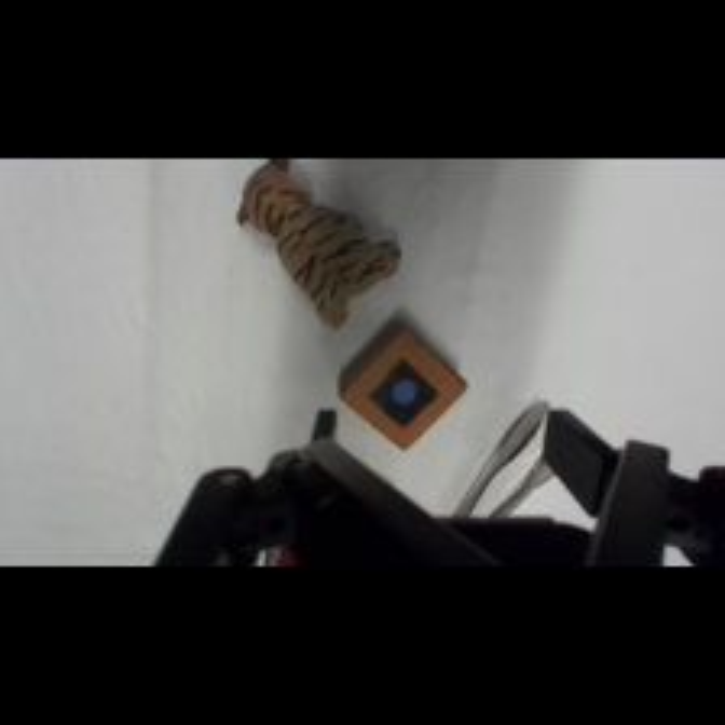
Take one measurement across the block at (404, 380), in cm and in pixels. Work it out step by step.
Actual span ~ 8.9 cm
Edges: (365, 420), (432, 354)
Span in the image = sqrt((432 - 365)**2 + (420 - 354)**2) = 94 px
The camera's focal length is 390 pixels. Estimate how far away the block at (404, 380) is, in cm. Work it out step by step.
Depth = focal length * actual span / span in the image = 390 * 8.9 / 94 = 36.9 cm
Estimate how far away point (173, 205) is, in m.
0.347
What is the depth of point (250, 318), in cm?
38.0
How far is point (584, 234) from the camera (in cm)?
38.4
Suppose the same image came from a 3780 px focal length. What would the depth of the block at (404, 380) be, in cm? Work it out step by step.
Depth = focal length * actual span / span in the image = 3780 * 8.9 / 94 = 357.9 cm
